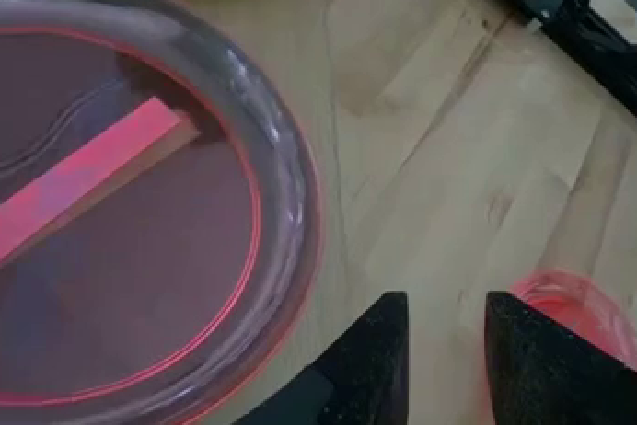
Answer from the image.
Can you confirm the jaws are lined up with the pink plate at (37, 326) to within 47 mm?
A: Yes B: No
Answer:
B
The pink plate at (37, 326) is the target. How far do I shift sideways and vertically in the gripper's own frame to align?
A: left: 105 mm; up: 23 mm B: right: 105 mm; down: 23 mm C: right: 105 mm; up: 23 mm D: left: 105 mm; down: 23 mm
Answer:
D
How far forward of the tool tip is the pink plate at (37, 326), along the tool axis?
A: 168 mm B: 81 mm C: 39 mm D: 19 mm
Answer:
C
